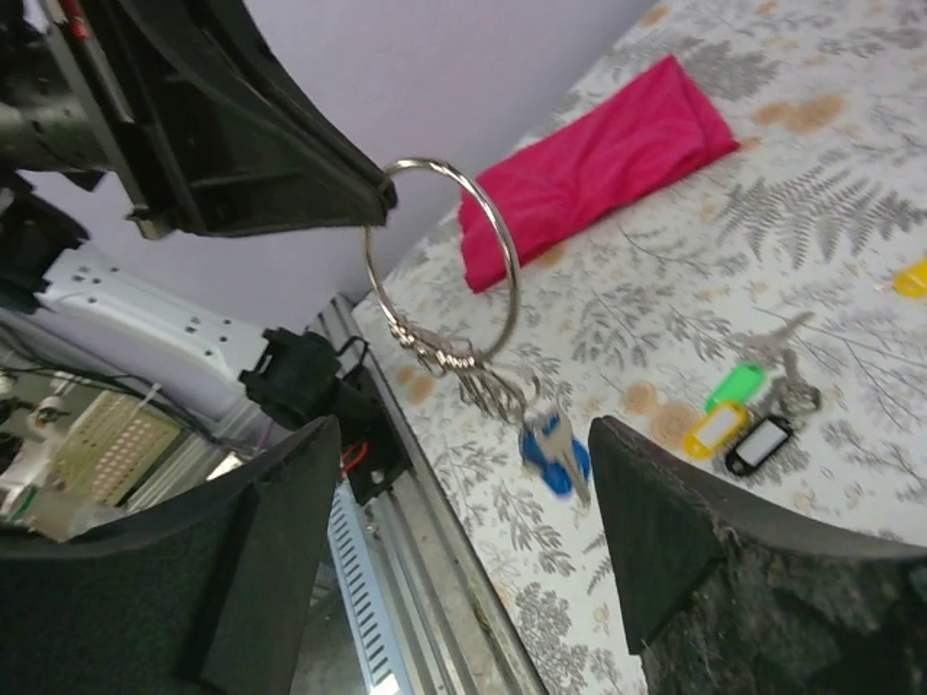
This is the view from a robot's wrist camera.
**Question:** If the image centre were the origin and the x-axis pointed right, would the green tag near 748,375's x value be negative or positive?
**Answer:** Positive.

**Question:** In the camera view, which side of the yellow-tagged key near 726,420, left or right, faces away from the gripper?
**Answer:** Right.

